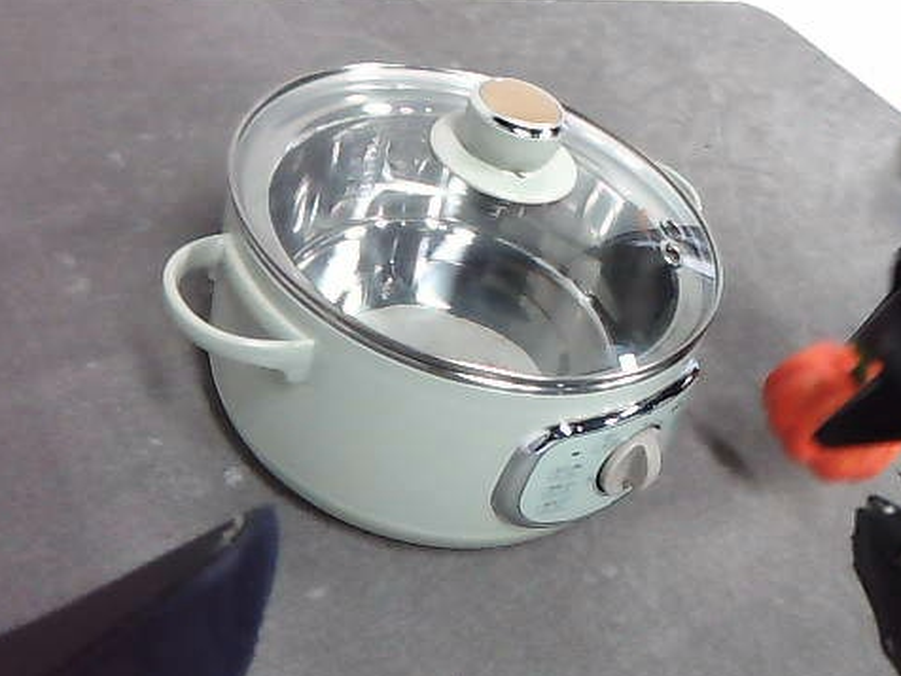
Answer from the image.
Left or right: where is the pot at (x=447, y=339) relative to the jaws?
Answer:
left
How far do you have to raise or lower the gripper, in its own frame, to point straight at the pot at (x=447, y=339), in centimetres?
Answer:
10.5cm down
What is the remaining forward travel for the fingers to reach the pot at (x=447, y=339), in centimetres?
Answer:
38.5cm
